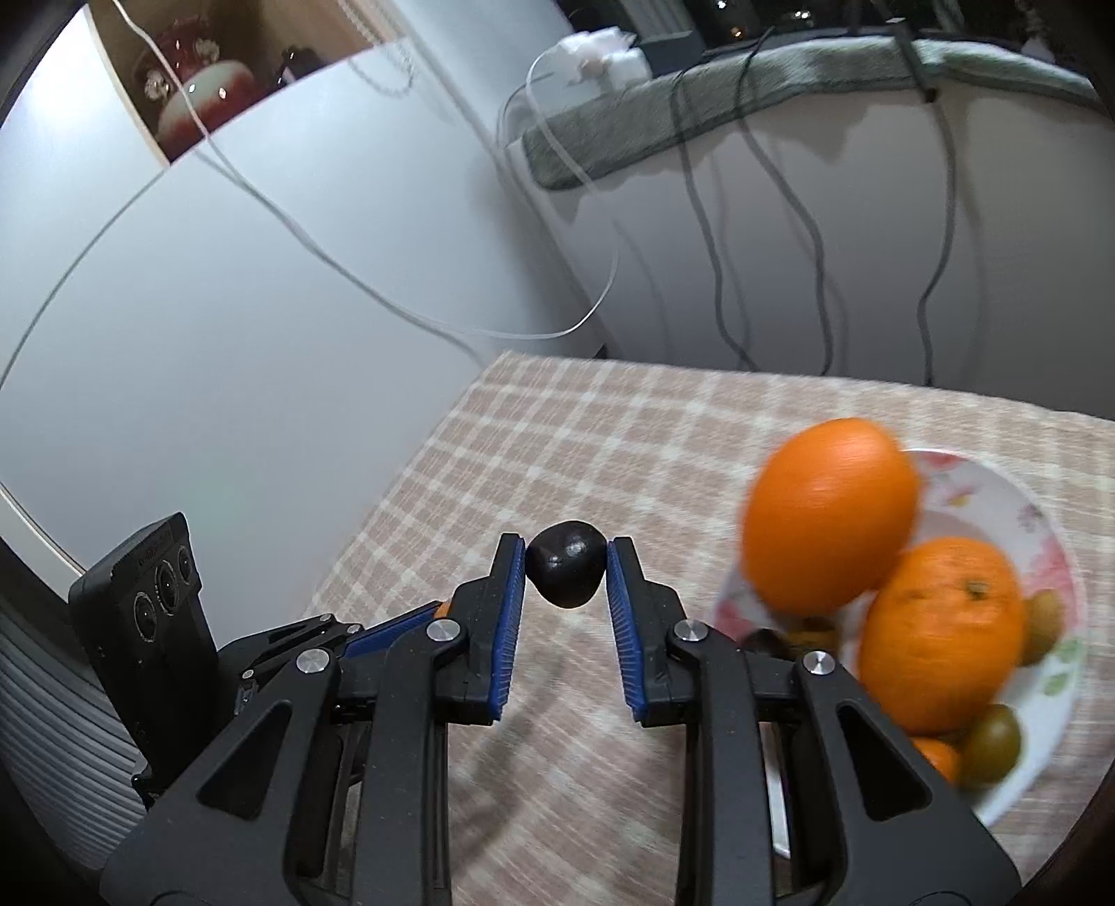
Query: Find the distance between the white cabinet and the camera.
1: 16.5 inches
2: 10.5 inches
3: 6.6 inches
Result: 2
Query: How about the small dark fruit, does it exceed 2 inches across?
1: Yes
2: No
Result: 2
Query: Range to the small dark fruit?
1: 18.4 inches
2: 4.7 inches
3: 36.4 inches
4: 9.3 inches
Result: 2
